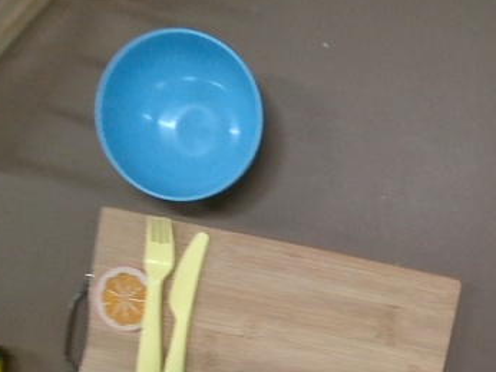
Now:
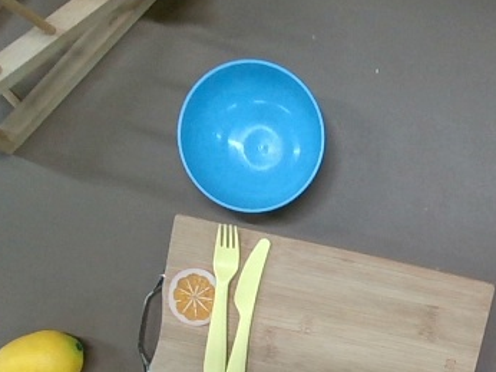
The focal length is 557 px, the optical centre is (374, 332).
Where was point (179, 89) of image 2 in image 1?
[106, 68]
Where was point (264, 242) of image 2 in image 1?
[201, 236]
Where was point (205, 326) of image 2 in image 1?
[138, 332]
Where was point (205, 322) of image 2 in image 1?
[137, 327]
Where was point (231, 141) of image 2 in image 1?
[161, 123]
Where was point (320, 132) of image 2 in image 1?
[258, 110]
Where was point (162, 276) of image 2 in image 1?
[89, 276]
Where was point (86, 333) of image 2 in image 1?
[7, 342]
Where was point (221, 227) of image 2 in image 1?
[153, 220]
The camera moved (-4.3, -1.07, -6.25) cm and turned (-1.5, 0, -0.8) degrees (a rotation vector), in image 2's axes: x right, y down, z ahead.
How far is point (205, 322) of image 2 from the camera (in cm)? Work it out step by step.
Match in image 1: (137, 327)
Lens distortion: small
Without the rotation = (137, 327) rotated by (1.5, 0, 0.8) degrees = (137, 309)
Parallax in x = 137 - 205 = -68 px
Pixels from centre = 137 - 374 = -237 px
Depth = (focal length * move right - pixels from centre * move ahead) / parallax = (557 * (-4.3) - (-237) * (-6.25)) / (-68) = (-2395.1 - 1481.25) / (-68) = -3876.35 / (-68) = 57.0 cm
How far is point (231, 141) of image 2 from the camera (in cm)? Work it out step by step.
Match in image 1: (161, 123)
Lens distortion: small
Without the rotation = (161, 123) rotated by (1.5, 0, 0.8) degrees = (162, 103)
Parallax in x = 162 - 231 = -69 px
Pixels from centre = 162 - 374 = -212 px
Depth = (focal length * move right - pixels from centre * move ahead) / parallax = (557 * (-4.3) - (-212) * (-6.25)) / (-69) = (-2395.1 - 1325) / (-69) = -3720.1 / (-69) = 53.9 cm
